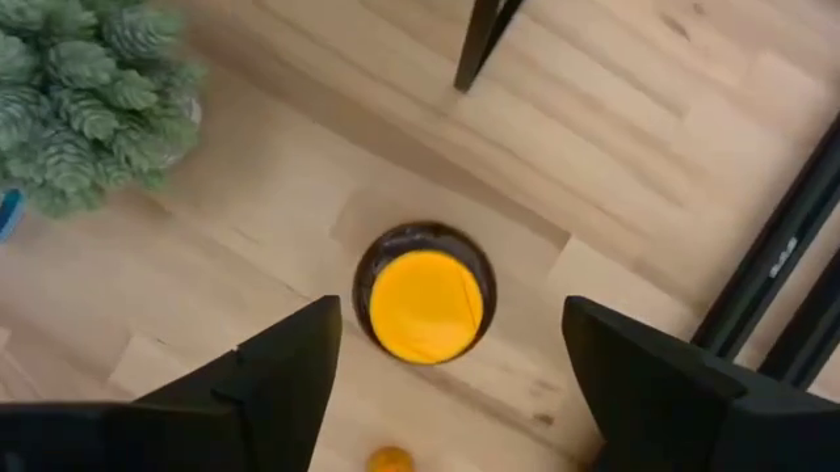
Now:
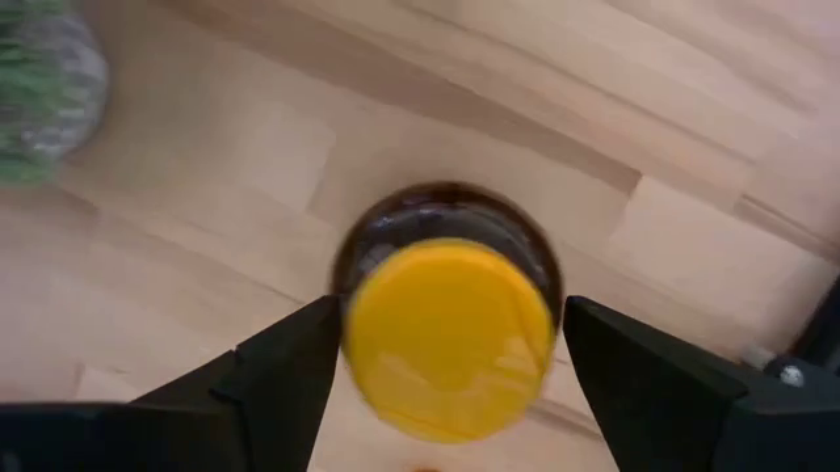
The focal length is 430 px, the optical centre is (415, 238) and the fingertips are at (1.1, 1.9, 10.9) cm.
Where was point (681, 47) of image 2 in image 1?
[598, 152]
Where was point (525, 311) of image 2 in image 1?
[473, 304]
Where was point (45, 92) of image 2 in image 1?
[183, 135]
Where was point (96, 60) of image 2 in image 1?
[198, 112]
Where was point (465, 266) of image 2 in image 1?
[440, 266]
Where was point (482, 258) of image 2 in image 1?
[451, 263]
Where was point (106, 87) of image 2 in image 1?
[198, 129]
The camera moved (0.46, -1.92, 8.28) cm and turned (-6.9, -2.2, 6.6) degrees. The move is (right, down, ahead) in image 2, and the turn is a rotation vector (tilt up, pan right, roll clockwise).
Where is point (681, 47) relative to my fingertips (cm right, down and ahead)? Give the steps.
Match in image 1: (598, 152)
Lens distortion: small
Without the rotation = (598, 152) rotated by (6.9, 2.2, -6.6) degrees = (610, 72)
Disparity in x = 610 - 681 = -71 px
Pixels from centre = 610 - 415 = 195 px
Depth = (focal length * move right - pixels from centre * move ahead) / disparity = (430 * 0.46 - 195 * 8.28) / (-71) = (197.8 - 1614.6) / (-71) = -1416.8 / (-71) = 20.0 cm
Right of the camera ≈ 12.6 cm
Down from the camera ≈ -9.0 cm
Offset = (right, down, depth) - fingertips = (12.6, -9.0, 20.0) - (1.1, 1.9, 10.9) = (11.5, -10.9, 9.1) cm
Would the fingertips close on that exact spot? no
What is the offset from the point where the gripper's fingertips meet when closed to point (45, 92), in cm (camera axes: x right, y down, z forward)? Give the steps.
Match in image 1: (183, 135)
Lens distortion: small
Without the rotation = (183, 135) rotated by (6.9, 2.2, -6.6) degrees = (183, 108)
Disparity in x = 183 - 45 = 138 px
Pixels from centre = 183 - 415 = -232 px
Depth = (focal length * move right - pixels from centre * move ahead) / disparity = (430 * 0.46 - (-232) * 8.28) / 138 = (197.8 - (-1920.96)) / 138 = 2118.76 / 138 = 15.4 cm
Right of the camera ≈ -13.4 cm
Down from the camera ≈ -5.3 cm
Offset = (right, down, depth) - fingertips = (-13.4, -5.3, 15.4) - (1.1, 1.9, 10.9) = (-14.5, -7.2, 4.5) cm
Would the fingertips close on that exact spot? no
